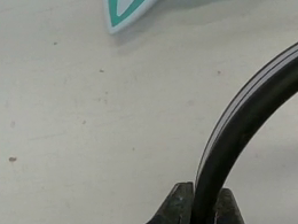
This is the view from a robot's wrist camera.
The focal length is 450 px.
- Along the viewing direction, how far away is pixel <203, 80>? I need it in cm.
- About 34.3 cm
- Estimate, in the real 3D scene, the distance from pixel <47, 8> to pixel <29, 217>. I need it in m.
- About 0.172 m
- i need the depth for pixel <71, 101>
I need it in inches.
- About 14.9 in
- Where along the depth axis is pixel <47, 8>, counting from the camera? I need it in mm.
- About 393 mm
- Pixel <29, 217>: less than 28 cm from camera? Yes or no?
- No
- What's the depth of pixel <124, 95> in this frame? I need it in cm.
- About 36.4 cm
